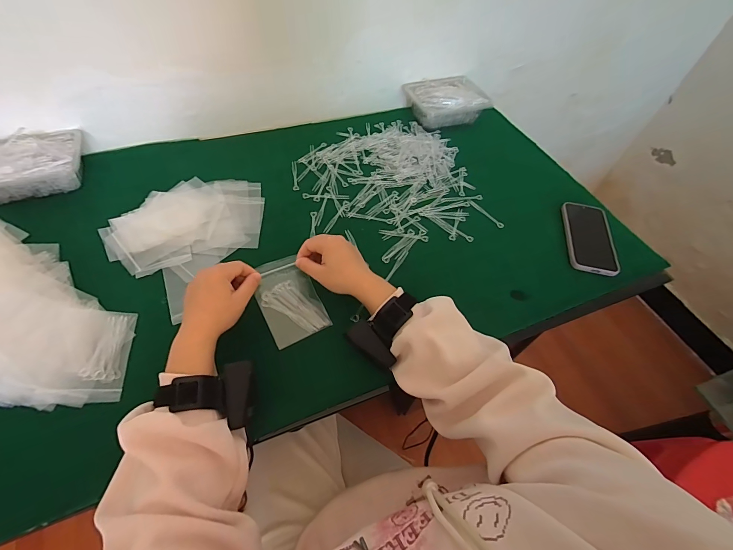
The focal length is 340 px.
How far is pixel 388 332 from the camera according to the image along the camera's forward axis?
43.5 cm

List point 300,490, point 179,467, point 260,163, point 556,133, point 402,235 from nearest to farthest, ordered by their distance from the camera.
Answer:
point 179,467
point 300,490
point 402,235
point 260,163
point 556,133

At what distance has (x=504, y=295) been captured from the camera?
0.540 metres

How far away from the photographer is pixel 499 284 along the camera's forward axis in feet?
1.799

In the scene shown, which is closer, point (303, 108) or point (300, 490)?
point (300, 490)

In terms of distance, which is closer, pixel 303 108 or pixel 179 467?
pixel 179 467

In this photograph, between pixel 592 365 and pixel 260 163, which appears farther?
pixel 592 365

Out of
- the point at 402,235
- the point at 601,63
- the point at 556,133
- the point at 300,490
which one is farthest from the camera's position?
the point at 556,133

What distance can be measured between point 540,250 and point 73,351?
697mm

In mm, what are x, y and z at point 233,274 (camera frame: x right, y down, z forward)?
(-173, 0, 440)

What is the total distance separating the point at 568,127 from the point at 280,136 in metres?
0.960

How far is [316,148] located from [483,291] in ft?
1.445

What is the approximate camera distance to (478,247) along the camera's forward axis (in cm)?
59.0

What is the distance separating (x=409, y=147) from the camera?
2.349 ft

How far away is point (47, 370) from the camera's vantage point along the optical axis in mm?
394

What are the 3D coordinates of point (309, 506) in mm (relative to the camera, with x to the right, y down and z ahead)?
(-82, 335, 492)

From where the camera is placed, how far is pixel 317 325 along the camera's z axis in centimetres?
48.0

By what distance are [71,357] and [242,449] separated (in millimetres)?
242

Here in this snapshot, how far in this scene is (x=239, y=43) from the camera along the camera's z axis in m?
0.650

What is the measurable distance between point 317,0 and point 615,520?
853 millimetres

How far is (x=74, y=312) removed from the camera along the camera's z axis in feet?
1.433

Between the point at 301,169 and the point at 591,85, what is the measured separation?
85.7 centimetres

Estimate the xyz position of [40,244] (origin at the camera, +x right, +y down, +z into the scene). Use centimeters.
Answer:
(-48.1, -4.5, 50.1)
